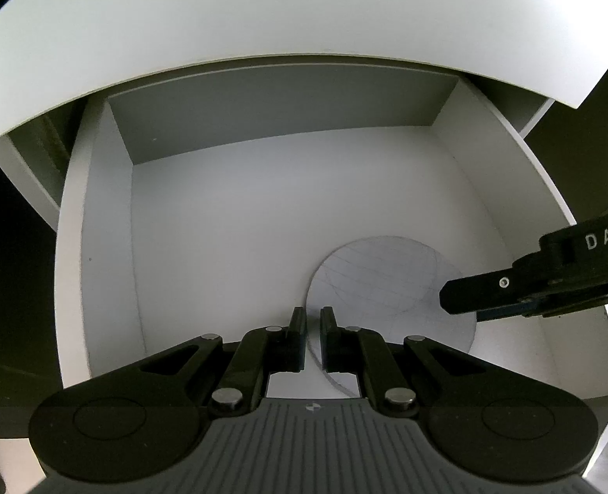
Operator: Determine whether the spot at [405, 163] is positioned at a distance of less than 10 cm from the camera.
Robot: No
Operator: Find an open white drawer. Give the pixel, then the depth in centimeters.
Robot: [96, 241], 12.1 cm
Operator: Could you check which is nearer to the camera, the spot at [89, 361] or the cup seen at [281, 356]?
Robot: No cup visible
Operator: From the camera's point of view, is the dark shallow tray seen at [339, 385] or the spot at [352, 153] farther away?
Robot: Dark shallow tray not visible
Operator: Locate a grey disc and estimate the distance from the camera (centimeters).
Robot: [380, 288], 17.4 cm
